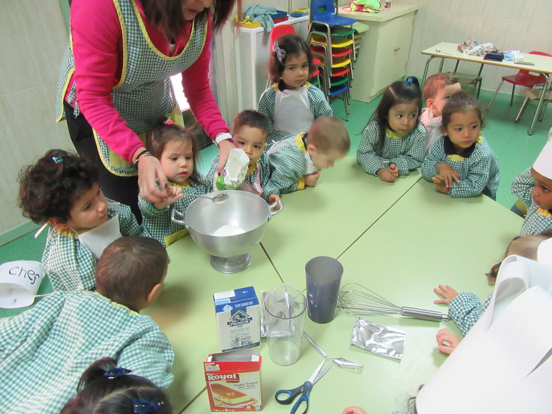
### Length of the foil packet at <378, 339>?
Estimated 12 cm.

### Size comparison between the metal whisk and the grey plastic measuring cup, please. Which is bigger?
The metal whisk is the bigger object.

### Set the gripper width for the grey plastic measuring cup: how wide is it?
I'd put it at 7 cm.

### What's the distance to the grey plastic measuring cup from the camera position?
I'd estimate 104 cm.

